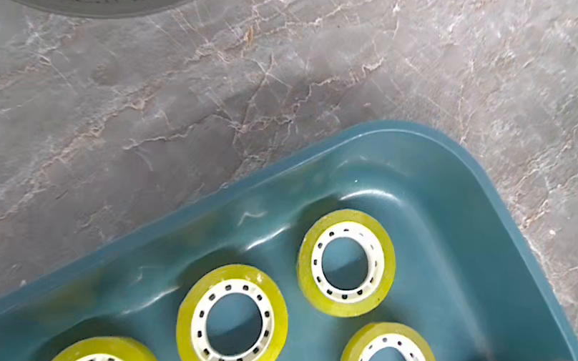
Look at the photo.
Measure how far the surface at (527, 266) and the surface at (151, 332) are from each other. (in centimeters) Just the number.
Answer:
17.3
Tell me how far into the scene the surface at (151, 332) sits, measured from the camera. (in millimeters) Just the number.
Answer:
245
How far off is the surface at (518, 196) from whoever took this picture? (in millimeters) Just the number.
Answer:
274
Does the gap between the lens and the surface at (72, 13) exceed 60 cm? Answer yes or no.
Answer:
no
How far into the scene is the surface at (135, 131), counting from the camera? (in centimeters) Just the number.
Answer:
26.8
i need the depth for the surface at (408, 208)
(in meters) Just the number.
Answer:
0.261
